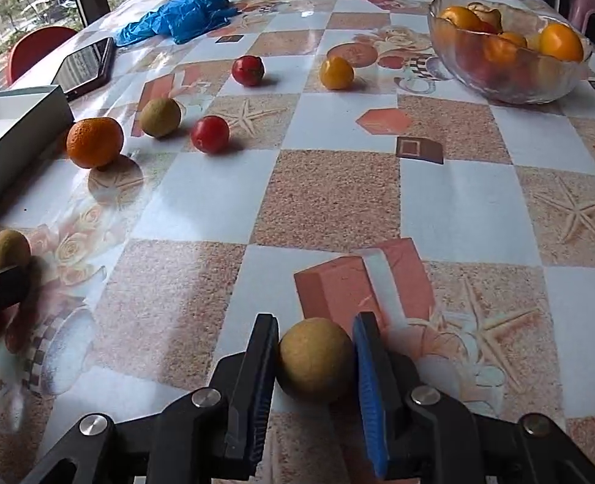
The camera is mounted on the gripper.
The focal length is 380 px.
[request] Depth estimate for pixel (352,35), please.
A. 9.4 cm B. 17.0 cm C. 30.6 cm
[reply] C
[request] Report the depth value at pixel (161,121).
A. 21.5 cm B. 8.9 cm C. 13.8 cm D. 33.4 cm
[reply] A
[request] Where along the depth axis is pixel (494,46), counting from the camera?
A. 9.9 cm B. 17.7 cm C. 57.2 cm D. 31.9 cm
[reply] B
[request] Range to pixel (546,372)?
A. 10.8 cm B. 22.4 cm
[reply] A
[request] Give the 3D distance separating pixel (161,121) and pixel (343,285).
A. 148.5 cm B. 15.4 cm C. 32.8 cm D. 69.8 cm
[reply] B
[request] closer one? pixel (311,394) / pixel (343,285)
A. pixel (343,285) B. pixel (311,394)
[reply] B
